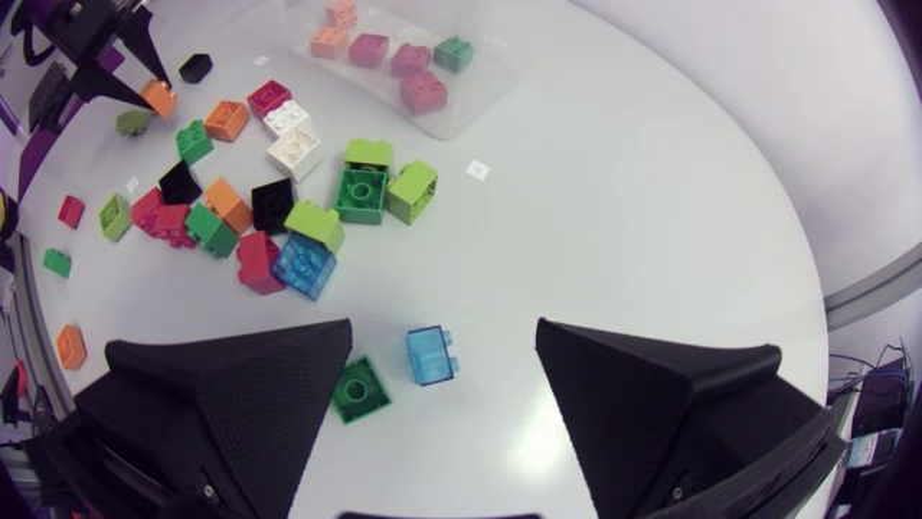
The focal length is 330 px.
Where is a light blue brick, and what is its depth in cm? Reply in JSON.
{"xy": [430, 353], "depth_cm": 17.1}
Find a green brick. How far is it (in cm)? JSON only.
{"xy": [360, 389], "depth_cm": 17.3}
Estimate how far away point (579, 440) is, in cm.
7.3
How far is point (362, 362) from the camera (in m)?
0.180
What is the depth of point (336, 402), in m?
0.161
